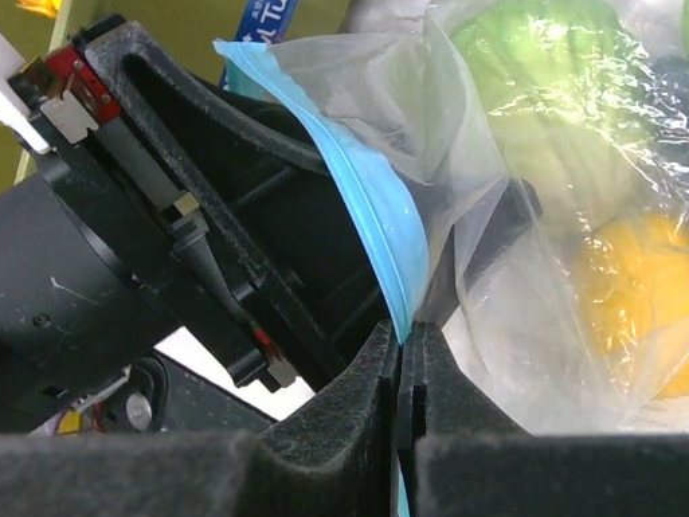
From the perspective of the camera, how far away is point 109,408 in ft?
1.689

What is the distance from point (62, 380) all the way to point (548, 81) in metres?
0.176

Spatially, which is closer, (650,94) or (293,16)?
(650,94)

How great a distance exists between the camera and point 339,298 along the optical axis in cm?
15.2

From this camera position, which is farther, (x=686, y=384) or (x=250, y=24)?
(x=250, y=24)

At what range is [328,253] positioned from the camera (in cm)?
14.9

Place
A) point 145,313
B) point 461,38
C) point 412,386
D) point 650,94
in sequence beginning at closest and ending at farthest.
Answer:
point 412,386 → point 145,313 → point 650,94 → point 461,38

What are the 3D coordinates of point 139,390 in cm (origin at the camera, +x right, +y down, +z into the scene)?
(-16.0, 10.5, 49.0)

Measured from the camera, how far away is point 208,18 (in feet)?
0.821

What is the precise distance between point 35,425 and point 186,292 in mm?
60

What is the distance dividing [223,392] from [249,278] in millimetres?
319

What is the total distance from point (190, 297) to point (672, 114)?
163 mm

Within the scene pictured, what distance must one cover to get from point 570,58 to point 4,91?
0.165 meters

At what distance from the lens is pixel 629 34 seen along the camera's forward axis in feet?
0.629

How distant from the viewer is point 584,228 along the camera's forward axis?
0.212 meters

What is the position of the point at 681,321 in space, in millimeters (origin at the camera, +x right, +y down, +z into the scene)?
(124, 23, 199)

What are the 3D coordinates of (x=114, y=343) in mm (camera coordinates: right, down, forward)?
(-59, 22, 162)

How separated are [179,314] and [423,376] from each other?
0.074 m

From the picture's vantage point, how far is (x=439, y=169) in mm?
159

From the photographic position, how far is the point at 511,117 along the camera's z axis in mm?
203

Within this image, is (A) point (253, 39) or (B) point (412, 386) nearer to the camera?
(B) point (412, 386)

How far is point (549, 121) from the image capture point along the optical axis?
199 millimetres

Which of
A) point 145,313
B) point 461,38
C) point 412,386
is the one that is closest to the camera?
point 412,386
